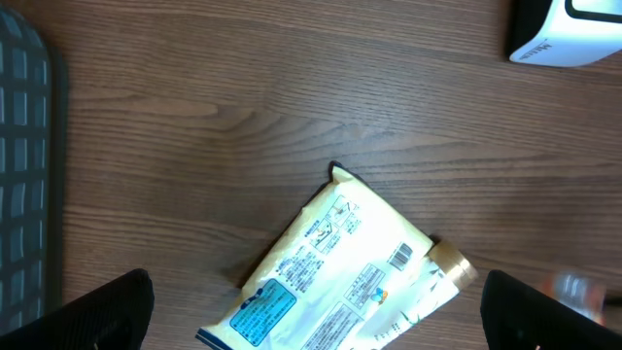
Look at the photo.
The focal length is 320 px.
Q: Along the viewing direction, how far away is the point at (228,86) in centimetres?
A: 32.6 centimeters
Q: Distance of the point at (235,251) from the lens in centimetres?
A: 34.0 centimeters
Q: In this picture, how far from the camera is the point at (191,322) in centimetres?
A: 34.4 centimeters
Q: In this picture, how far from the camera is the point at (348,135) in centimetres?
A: 33.7 centimeters
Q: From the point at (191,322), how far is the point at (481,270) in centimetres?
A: 32.9 centimeters
